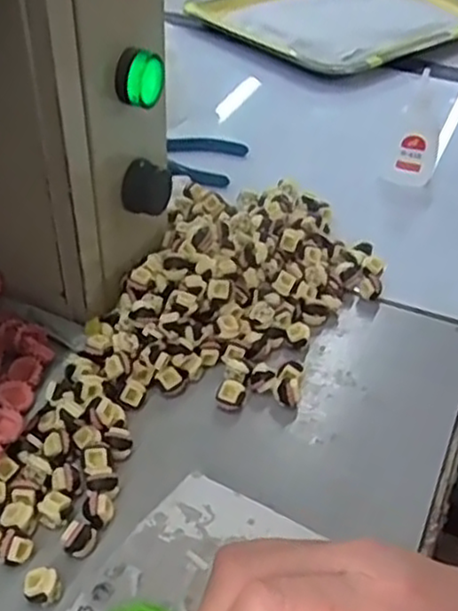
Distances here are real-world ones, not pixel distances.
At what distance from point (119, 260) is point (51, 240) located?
5.5 centimetres

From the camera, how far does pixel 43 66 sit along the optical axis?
0.344 meters

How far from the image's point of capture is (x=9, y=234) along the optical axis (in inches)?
16.49

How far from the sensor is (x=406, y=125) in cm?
58.9

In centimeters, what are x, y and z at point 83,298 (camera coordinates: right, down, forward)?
(-8.6, -0.3, 42.4)

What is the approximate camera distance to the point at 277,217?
51.5 cm

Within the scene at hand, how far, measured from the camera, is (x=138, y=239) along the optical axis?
46.4 centimetres

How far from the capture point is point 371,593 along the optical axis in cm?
20.2

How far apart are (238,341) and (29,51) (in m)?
0.190

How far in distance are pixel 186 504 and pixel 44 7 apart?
0.763 feet

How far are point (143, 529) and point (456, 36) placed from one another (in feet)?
2.435

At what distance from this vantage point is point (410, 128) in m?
0.587

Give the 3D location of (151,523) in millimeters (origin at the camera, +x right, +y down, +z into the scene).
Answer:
(-37, 104, 329)

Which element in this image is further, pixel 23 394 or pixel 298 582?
pixel 23 394

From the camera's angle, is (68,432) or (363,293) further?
(363,293)

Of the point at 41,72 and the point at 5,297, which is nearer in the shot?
the point at 41,72

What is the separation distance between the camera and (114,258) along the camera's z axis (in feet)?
1.455

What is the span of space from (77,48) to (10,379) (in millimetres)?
169

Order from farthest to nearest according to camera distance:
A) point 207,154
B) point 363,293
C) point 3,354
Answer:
1. point 207,154
2. point 363,293
3. point 3,354

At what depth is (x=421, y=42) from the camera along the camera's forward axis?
2.834ft

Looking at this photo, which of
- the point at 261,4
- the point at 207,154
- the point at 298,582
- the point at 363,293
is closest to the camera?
the point at 298,582

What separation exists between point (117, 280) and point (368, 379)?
0.551ft

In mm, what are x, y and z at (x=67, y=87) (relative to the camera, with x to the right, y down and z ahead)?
(-78, -103, 357)
